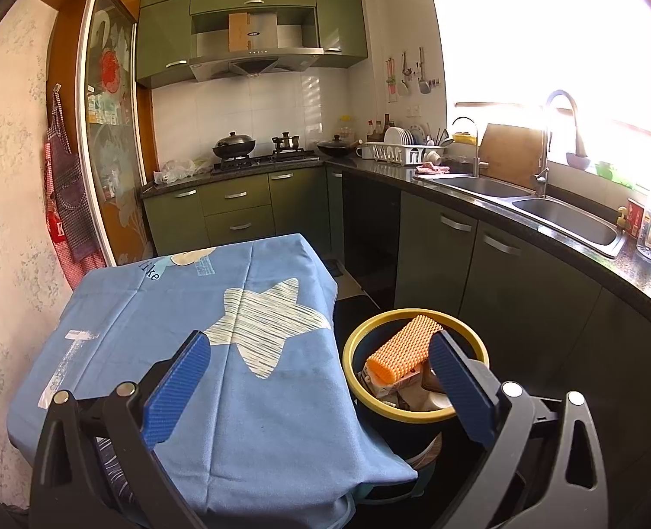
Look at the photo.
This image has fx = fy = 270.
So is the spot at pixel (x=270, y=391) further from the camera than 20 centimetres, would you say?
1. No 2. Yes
2
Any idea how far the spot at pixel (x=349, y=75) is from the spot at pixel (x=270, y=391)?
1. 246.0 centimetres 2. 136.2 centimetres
1
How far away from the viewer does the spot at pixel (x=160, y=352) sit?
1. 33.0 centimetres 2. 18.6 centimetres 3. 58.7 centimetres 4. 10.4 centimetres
1
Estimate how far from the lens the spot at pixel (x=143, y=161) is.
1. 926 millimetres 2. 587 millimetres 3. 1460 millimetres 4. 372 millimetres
3
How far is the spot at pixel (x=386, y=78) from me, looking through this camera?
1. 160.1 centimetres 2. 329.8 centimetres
1
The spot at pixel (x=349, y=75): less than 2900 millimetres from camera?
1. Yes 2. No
1
